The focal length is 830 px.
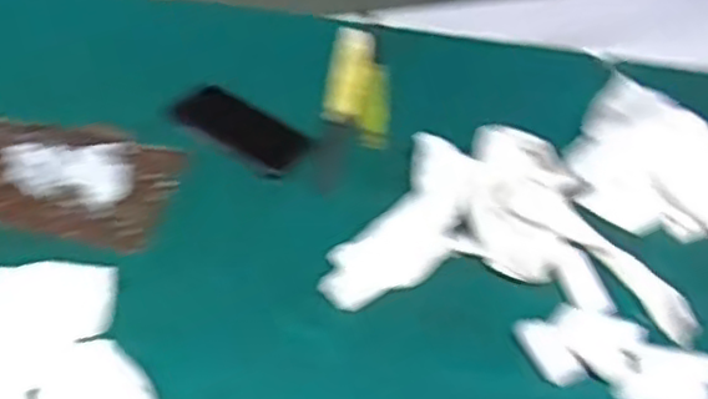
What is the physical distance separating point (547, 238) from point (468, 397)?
7.72 inches

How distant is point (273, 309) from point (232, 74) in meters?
0.37

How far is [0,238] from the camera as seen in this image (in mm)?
791

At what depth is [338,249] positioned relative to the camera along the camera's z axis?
2.662 ft

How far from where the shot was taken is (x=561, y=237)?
0.83 meters

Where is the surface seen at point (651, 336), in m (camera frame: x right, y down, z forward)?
(0.270, 0.124, 0.747)

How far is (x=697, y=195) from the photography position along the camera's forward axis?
0.88m

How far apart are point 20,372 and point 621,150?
63.6 cm

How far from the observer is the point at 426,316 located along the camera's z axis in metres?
0.78

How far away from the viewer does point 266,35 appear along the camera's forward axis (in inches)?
39.53

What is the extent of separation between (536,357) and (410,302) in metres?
0.13

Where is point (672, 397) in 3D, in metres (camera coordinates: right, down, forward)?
(0.278, 0.173, 0.718)

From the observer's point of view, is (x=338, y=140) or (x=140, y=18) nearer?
(x=338, y=140)

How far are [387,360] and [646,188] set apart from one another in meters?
0.35

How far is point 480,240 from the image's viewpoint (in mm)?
826

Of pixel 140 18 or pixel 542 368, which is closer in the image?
pixel 542 368

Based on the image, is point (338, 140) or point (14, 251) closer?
point (14, 251)

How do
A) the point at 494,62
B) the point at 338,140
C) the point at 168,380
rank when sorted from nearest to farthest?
1. the point at 168,380
2. the point at 338,140
3. the point at 494,62

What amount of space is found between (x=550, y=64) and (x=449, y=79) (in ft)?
0.41

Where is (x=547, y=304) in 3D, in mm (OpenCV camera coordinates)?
(178, 97, 759)

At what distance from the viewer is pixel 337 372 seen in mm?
734

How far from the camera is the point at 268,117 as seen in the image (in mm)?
956

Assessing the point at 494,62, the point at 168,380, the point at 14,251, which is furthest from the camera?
the point at 494,62
